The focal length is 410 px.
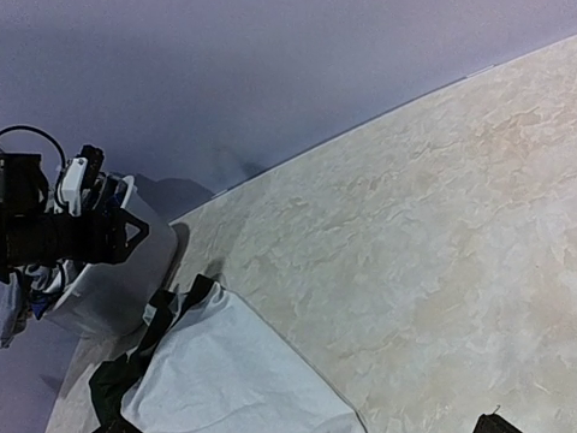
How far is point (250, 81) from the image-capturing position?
60.4cm

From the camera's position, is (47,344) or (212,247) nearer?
(212,247)

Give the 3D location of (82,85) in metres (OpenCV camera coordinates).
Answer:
(-0.371, -0.239, 0.654)

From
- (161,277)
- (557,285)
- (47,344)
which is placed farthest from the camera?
(47,344)

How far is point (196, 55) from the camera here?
1.913 ft

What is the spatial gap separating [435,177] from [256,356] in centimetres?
27.6

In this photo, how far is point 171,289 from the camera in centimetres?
66.1

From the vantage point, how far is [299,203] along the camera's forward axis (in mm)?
570

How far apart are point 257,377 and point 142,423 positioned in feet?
0.51

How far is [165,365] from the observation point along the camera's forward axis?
448mm

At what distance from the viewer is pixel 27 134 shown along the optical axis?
766mm

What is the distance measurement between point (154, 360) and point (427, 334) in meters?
0.32

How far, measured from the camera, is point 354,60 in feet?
1.80

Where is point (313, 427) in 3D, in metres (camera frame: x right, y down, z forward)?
(0.021, 0.182, 0.323)

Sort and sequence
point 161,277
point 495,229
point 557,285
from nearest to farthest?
point 557,285 → point 495,229 → point 161,277

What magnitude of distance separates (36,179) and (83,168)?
0.08 metres

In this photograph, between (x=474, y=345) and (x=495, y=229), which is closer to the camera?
(x=474, y=345)

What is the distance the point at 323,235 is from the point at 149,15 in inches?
16.20

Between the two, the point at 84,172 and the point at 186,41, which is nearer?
the point at 84,172

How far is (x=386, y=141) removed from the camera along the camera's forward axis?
0.53m

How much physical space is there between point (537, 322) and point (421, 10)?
40.8cm

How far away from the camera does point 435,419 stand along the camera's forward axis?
0.27m

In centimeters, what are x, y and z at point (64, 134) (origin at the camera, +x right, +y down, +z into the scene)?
(-46.1, -17.4, 75.0)
